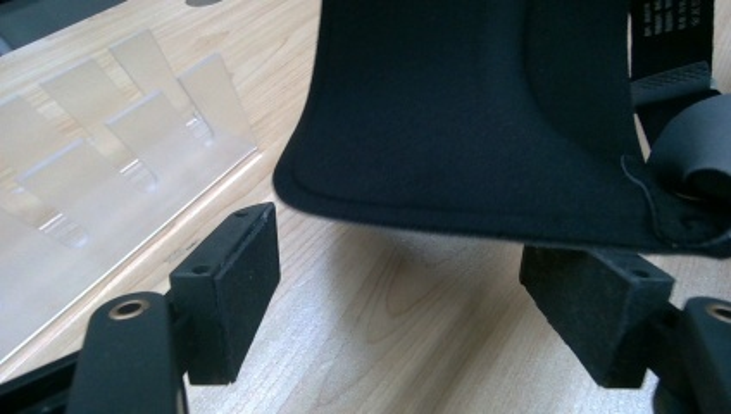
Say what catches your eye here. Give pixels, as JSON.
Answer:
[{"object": "rack", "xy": [111, 130]}]

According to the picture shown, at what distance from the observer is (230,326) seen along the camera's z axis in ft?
0.236

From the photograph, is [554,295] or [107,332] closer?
[107,332]

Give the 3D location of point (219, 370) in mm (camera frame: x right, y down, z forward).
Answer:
(-28, 32, 72)

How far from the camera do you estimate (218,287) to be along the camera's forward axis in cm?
6.8

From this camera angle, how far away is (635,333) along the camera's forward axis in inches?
3.03

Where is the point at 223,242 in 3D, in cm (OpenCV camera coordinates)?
(-3.1, 0.8, 8.0)

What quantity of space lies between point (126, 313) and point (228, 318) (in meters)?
0.017

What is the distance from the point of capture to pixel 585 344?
0.284 feet

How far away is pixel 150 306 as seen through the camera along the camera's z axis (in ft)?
0.211

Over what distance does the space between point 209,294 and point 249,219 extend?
0.028 m

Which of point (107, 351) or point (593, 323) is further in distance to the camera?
point (593, 323)

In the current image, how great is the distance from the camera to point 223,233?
8.5 cm

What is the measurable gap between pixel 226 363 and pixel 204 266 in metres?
0.019

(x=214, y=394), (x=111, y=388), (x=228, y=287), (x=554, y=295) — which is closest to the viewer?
(x=111, y=388)

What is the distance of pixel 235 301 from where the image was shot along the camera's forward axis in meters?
0.075

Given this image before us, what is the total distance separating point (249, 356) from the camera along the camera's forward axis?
0.613 feet

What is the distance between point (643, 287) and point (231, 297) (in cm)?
8.0
